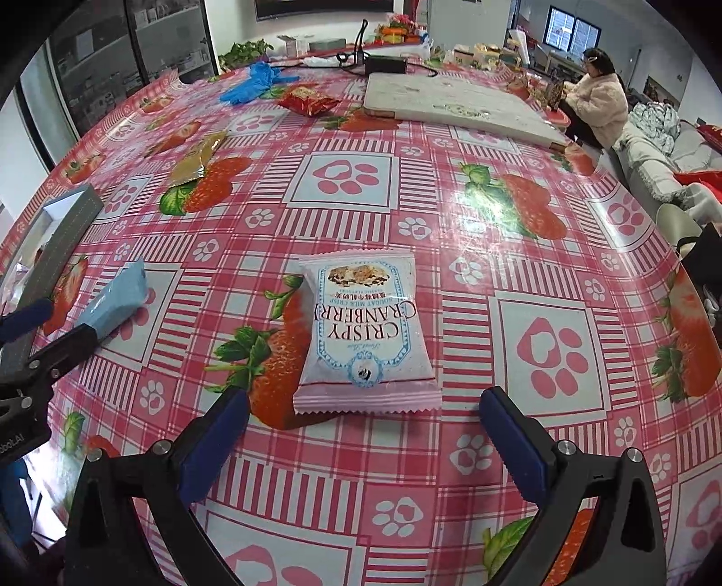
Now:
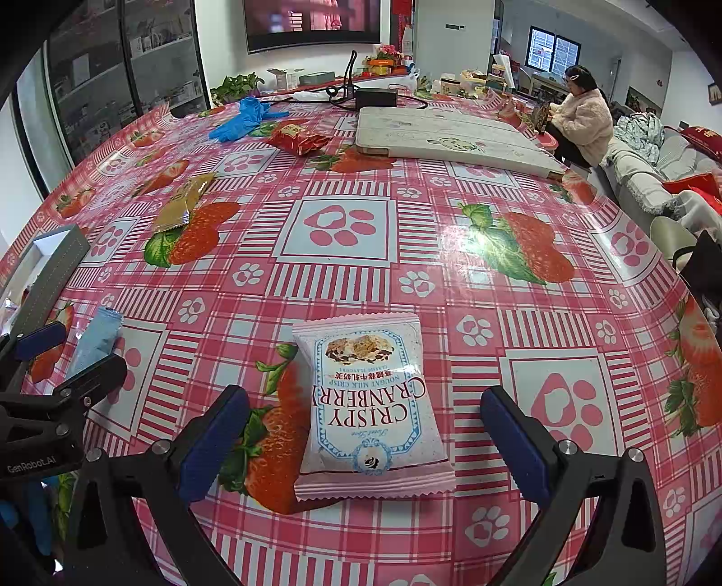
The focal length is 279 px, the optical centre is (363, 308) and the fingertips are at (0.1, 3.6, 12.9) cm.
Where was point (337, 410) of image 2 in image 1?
[336, 324]
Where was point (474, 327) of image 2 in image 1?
[465, 268]
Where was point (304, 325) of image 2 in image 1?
[310, 257]
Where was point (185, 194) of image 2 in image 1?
[199, 151]
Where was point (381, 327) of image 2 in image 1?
[379, 260]
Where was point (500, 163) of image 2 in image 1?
[503, 130]
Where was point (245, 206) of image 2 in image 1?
[257, 160]
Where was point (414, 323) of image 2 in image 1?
[409, 258]
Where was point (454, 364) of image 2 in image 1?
[445, 298]
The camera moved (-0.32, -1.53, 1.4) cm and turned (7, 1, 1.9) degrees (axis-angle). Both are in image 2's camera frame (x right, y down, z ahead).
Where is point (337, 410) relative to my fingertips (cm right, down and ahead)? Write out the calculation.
In image 1: (336, 324)
Lens distortion: too large to triangulate
Depth ≈ 9.1 cm
Right of the camera ≈ -0.9 cm
Down from the camera ≈ 3.5 cm
From the fingertips = (right, down, depth) - fingertips = (-0.9, 3.5, 9.1) - (0.1, 3.6, 12.9) = (-1.0, -0.1, -3.8) cm
If I closed now, would that point be between the fingertips? maybe
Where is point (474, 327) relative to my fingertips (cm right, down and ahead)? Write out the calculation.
In image 1: (465, 268)
Lens distortion: too large to triangulate
Depth ≈ 13.1 cm
Right of the camera ≈ 5.5 cm
Down from the camera ≈ 1.0 cm
From the fingertips = (right, down, depth) - fingertips = (5.5, 1.0, 13.1) - (0.1, 3.6, 12.9) = (5.4, -2.6, 0.2) cm
If I closed now, would that point be between the fingertips? no
